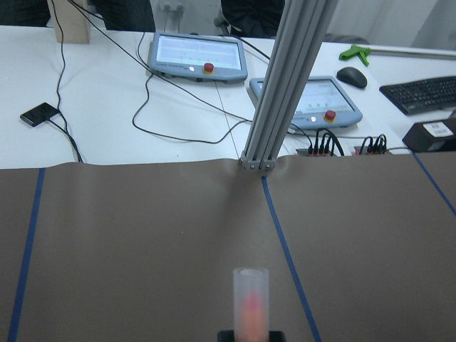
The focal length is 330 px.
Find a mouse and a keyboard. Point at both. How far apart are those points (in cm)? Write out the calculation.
Mouse: pixel (349, 75), depth ≈ 113.7 cm
Keyboard: pixel (425, 95), depth ≈ 115.3 cm
Gap across the image ≈ 27.9 cm
Depth gap = 115.3 − 113.7 = 1.6 cm
Straight-line distance = √(gap across the image² + depth gap²) = √(27.9² + 1.6²) = 27.9 cm
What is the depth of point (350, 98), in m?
1.031
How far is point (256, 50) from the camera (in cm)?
118.6
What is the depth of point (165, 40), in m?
1.075
